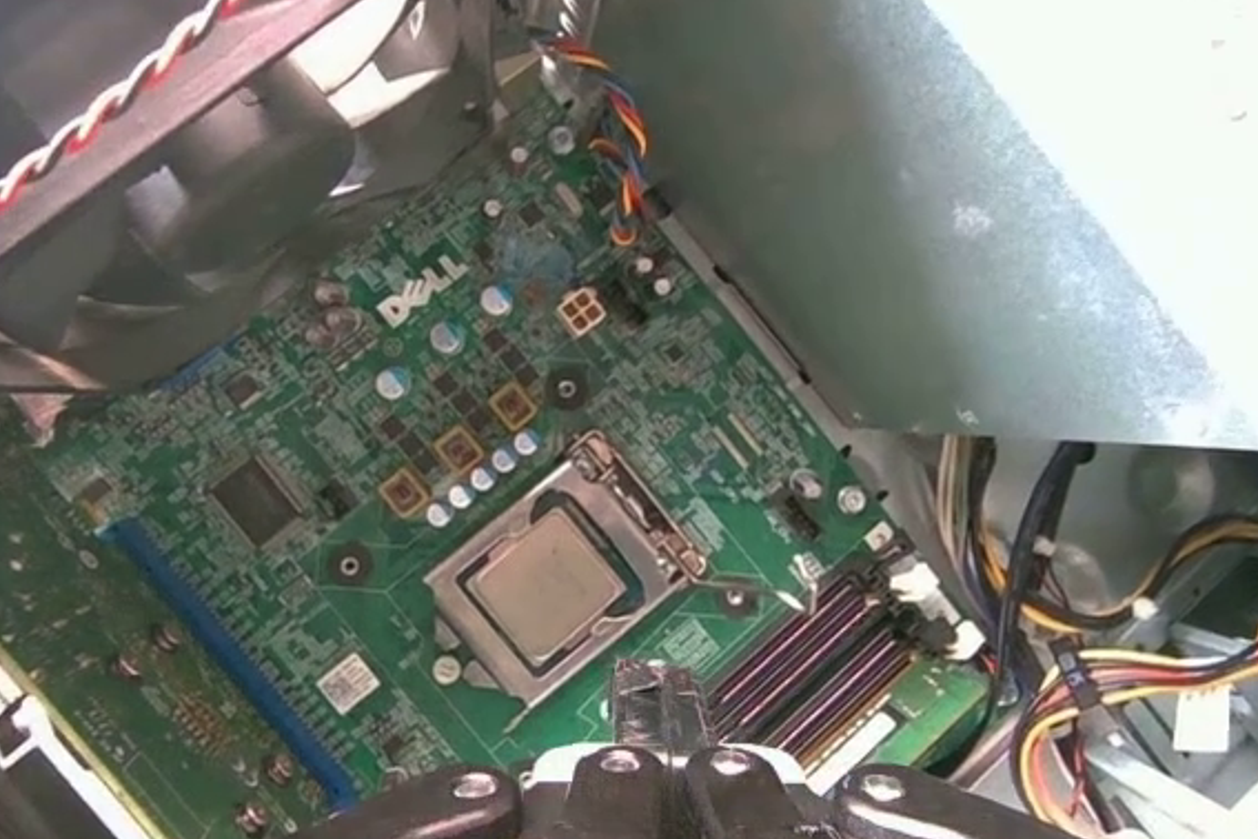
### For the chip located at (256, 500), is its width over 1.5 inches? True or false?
false

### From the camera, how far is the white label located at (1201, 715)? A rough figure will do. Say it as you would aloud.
nine inches

